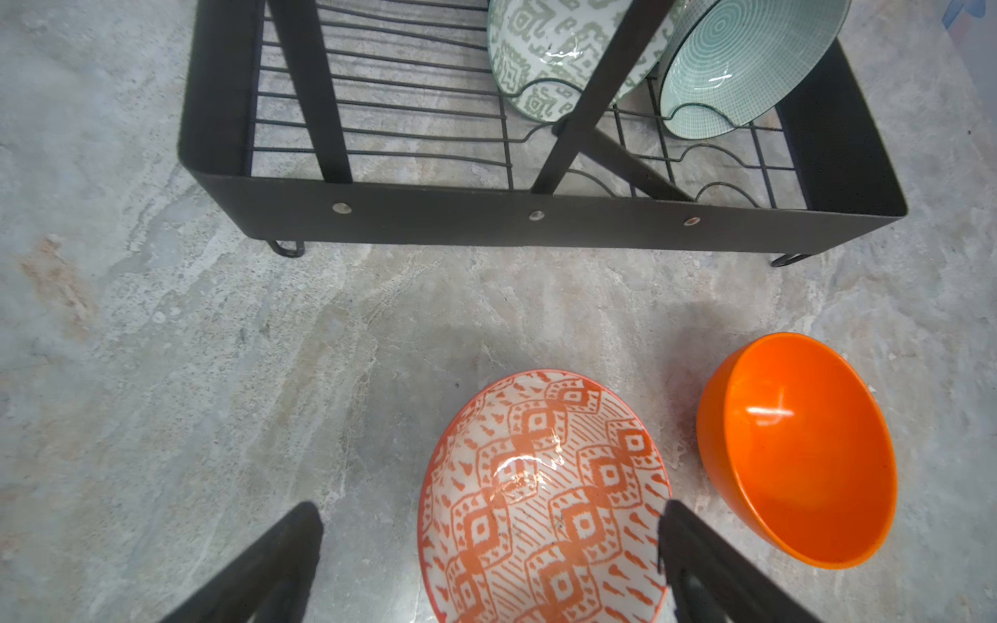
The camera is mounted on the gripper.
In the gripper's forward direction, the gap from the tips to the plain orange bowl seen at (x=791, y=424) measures 105 millimeters.
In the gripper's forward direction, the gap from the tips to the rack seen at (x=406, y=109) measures 224 millimeters.
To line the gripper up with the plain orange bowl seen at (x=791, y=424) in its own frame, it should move 192 millimeters right and 67 millimeters down.
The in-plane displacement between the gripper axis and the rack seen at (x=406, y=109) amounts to 56 millimeters left and 101 millimeters up.
